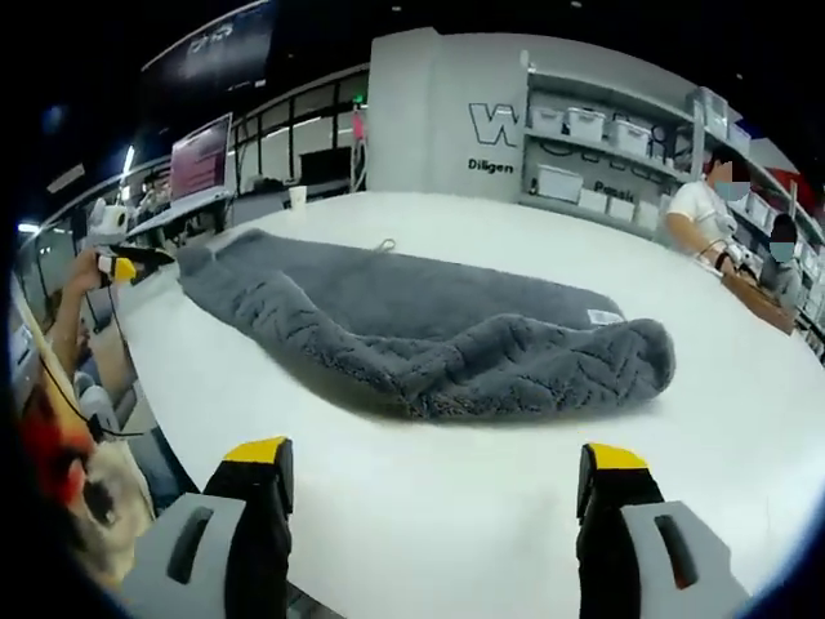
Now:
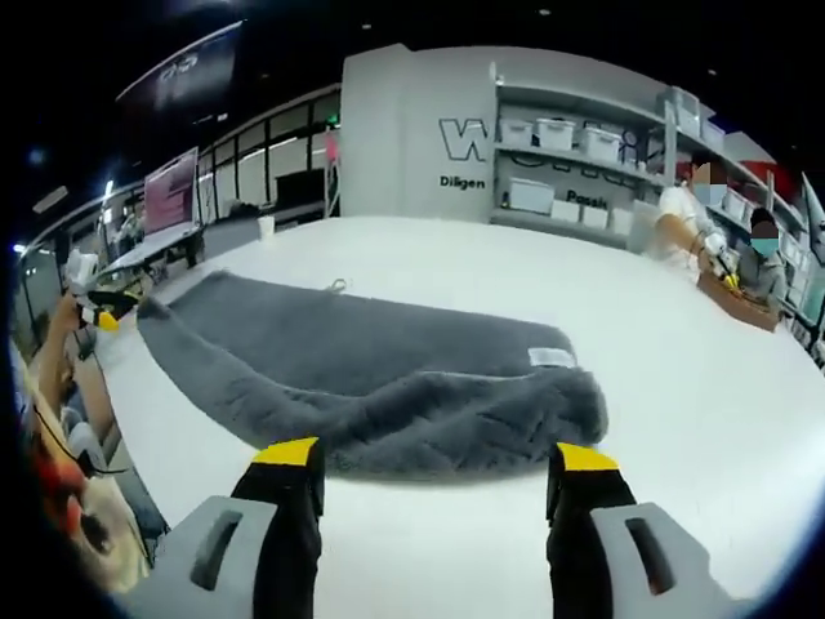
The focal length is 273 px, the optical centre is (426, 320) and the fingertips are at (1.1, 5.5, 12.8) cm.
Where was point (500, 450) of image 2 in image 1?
[595, 385]
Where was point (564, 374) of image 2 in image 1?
[636, 322]
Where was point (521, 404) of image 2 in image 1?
[605, 343]
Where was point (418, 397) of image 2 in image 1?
[503, 339]
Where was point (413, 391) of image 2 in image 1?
[497, 332]
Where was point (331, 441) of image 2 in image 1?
[422, 383]
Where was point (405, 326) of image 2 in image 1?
[464, 282]
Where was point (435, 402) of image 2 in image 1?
[519, 345]
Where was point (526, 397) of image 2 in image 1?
[608, 338]
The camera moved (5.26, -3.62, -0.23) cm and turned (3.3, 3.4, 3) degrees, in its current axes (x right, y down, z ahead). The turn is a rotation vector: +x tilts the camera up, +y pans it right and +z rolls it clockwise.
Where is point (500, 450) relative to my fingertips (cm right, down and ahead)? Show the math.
Same point in image 1: (595, 385)
Lens distortion: too large to triangulate
Estimated depth ≈ 15.5 cm
Right of the camera ≈ 4.7 cm
Down from the camera ≈ 8.3 cm
Offset = (right, down, depth) − fingertips = (4.7, 8.3, 15.5) − (1.1, 5.5, 12.8) = (3.6, 2.8, 2.7) cm
Would closing now pinch that exact spot? no
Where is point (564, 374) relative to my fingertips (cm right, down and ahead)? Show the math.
Same point in image 1: (636, 322)
Lens distortion: too large to triangulate
Estimated depth ≈ 16.8 cm
Right of the camera ≈ 9.5 cm
Down from the camera ≈ 3.7 cm
Offset = (right, down, depth) − fingertips = (9.5, 3.7, 16.8) − (1.1, 5.5, 12.8) = (8.4, -1.8, 4.0) cm
Would closing now pinch that exact spot? no
